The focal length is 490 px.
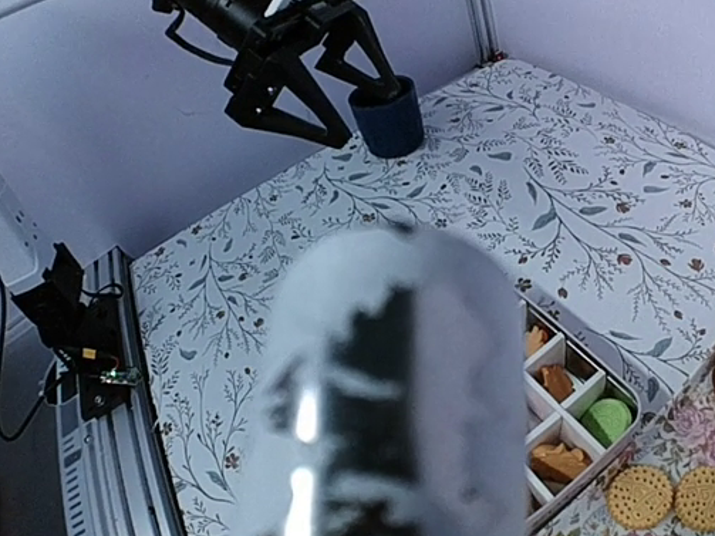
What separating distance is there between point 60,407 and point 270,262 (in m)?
0.33

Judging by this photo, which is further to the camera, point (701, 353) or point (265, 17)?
point (701, 353)

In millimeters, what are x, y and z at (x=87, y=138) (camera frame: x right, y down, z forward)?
(-391, -183, 608)

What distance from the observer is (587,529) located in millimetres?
274

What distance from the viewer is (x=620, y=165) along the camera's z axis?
501 mm

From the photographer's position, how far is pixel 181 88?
2.082ft

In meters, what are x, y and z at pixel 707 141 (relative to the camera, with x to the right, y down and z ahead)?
(0.446, -0.160, 0.492)

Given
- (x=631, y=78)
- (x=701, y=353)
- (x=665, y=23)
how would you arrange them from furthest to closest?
(x=631, y=78) → (x=665, y=23) → (x=701, y=353)

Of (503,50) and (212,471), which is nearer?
(212,471)

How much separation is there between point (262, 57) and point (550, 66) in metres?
0.58

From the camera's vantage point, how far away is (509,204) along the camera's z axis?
0.52 m

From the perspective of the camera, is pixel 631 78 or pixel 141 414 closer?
pixel 141 414

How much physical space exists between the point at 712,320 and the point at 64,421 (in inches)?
27.26

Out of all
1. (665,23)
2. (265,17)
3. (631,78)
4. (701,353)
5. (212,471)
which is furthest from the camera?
(631,78)

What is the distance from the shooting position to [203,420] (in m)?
0.44

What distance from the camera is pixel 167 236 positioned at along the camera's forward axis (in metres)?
0.75

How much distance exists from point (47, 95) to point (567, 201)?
26.82 inches

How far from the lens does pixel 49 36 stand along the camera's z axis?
50.4 centimetres

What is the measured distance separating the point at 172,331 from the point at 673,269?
21.34 inches

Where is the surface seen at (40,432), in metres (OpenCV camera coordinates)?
(-0.394, 0.206, 0.490)

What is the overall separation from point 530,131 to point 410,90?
0.552 ft

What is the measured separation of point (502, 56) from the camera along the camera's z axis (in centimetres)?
78.8

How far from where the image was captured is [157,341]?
53.9 centimetres
